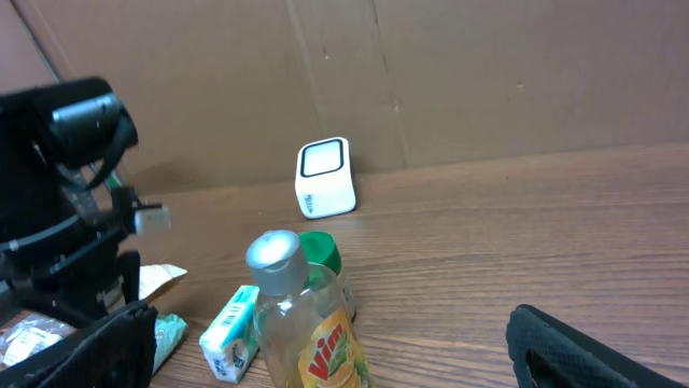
**Question:** Is the pointing axis of your fingers within 4 cm of the bottle at pixel (312, 350)? (Y/N)
**Answer:** N

**Question:** What depth would a depth sensor at the camera report for the bottle at pixel (312, 350), in centimeters? Number only.
**Answer:** 19.6

